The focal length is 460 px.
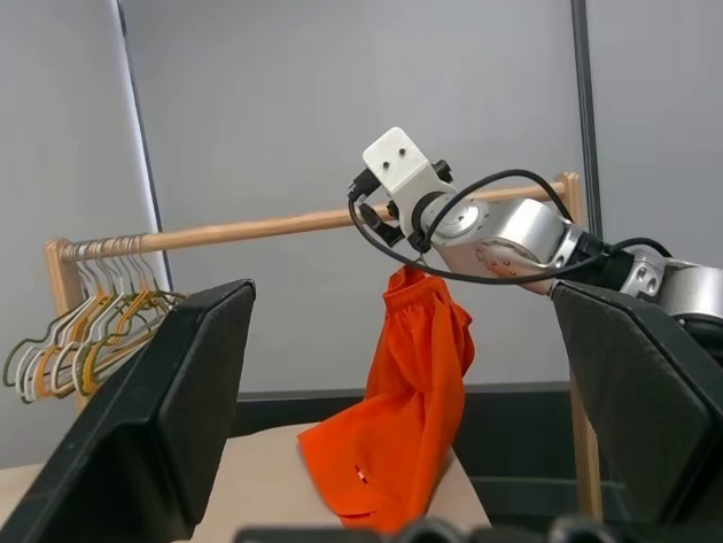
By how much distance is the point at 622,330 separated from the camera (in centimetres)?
7.9

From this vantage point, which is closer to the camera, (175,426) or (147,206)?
(175,426)

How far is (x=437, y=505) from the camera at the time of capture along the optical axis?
17.54 inches

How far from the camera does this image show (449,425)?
0.466m

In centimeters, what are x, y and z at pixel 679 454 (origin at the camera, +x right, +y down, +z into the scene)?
(4.6, 2.6, 6.5)

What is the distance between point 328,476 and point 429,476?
125 millimetres

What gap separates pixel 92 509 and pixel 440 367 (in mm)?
443

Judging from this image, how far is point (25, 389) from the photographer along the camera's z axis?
54.2cm

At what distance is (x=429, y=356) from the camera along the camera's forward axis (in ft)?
1.697

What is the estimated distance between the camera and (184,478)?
68mm

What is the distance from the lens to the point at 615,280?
12.61 inches

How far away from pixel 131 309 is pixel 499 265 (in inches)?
20.01

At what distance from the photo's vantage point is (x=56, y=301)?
649mm

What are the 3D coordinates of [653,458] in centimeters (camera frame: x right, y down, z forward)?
(4.6, 3.0, 7.1)

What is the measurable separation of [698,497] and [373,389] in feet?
1.933

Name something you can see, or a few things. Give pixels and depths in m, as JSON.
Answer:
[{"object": "shorts", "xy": [412, 397], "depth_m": 0.566}, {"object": "wooden rail", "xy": [257, 229], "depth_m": 0.666}]

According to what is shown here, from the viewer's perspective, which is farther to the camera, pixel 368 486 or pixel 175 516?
pixel 368 486

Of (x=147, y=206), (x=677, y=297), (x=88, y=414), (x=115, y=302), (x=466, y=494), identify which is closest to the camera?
(x=88, y=414)
